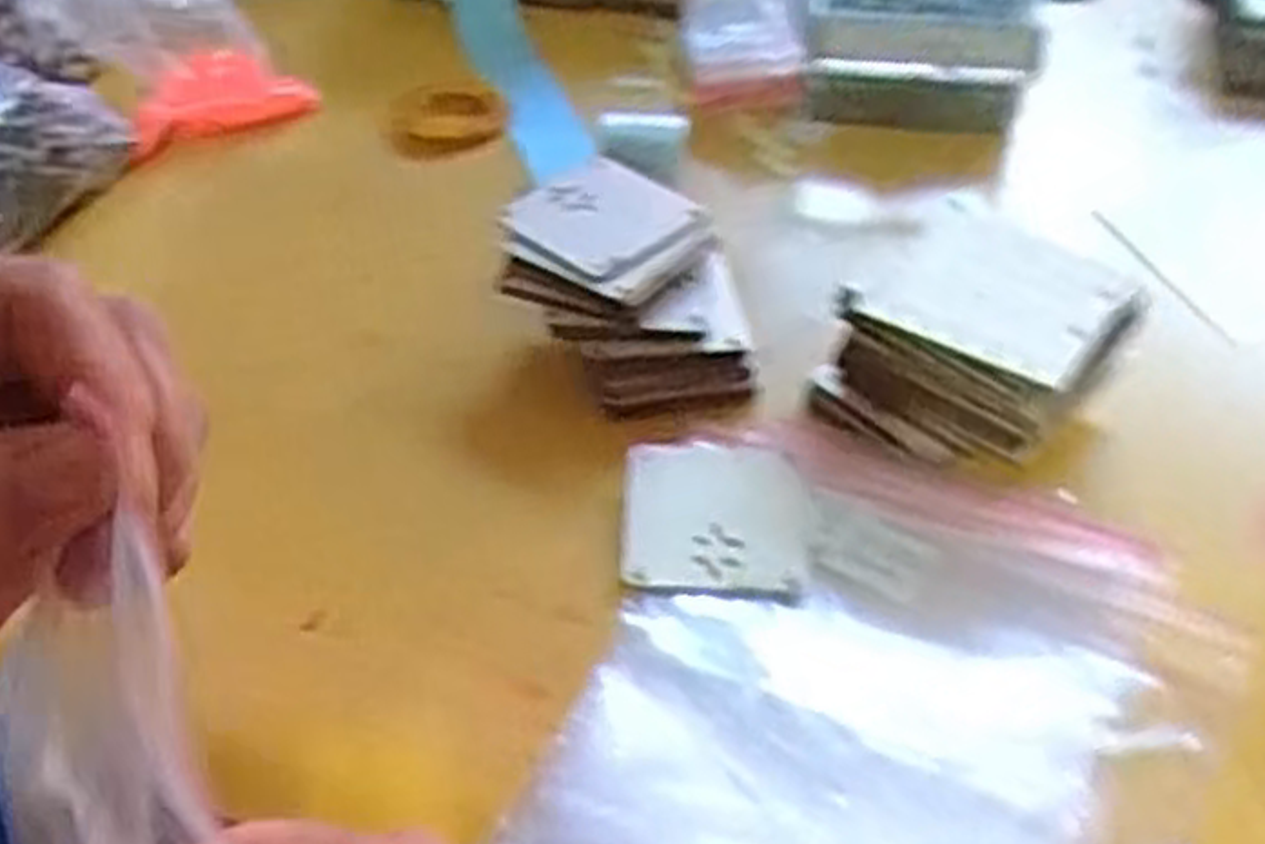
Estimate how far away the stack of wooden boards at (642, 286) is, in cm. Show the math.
Opposite edges: (497, 286), (734, 286)
Physical size: about 10.8 cm
Apparent size = 734 - 497 = 237 px
Focal length: about 1340 px
Depth = focal length * physical size / apparent size = 1340 * 10.8 / 237 = 61.1 cm
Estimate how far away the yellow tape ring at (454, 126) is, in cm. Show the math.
Opposite edges: (390, 128), (505, 115)
Physical size: about 6.5 cm
Apparent size = sqrt((505 - 390)^2 + (128 - 115)^2) = 116 px
Depth = focal length * physical size / apparent size = 1340 * 6.5 / 116 = 75.1 cm
